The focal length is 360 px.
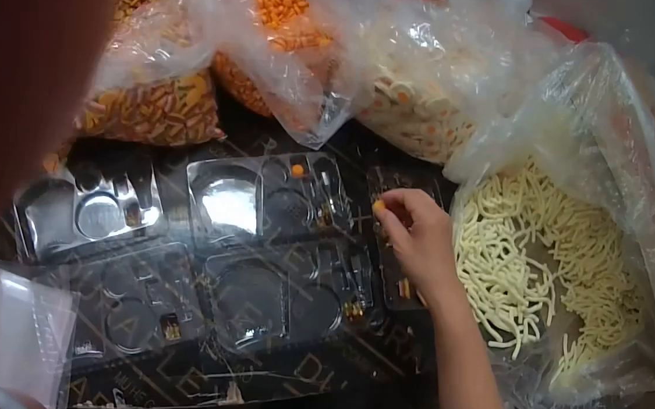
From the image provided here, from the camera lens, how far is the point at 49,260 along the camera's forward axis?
0.33 metres

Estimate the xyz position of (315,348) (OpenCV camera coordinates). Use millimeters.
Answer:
(-11, 167, 394)

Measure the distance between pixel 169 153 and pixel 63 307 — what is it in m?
0.24

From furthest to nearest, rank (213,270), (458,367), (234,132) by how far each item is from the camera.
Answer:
(234,132)
(213,270)
(458,367)

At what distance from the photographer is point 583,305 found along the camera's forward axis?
1.683 feet

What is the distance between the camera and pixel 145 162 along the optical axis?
400mm

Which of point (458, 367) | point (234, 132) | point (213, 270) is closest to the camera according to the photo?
point (458, 367)

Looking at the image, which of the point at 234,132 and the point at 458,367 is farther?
the point at 234,132

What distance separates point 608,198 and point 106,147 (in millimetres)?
659

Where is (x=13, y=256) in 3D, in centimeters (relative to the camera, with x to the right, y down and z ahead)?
(-37.5, 5.0, 30.4)

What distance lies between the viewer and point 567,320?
52.2cm

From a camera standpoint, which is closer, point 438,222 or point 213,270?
point 438,222

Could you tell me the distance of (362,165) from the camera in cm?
51.7

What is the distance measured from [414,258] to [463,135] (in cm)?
26.0

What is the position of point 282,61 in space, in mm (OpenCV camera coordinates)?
(-45, -162, 376)

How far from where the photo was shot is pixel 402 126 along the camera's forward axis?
488 mm

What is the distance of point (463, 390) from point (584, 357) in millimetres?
383

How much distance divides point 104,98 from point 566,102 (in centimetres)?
56.8

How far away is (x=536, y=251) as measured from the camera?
21.70 inches

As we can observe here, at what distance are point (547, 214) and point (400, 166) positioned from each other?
0.29 meters

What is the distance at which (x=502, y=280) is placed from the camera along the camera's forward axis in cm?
48.9

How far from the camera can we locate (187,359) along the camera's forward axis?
343 millimetres
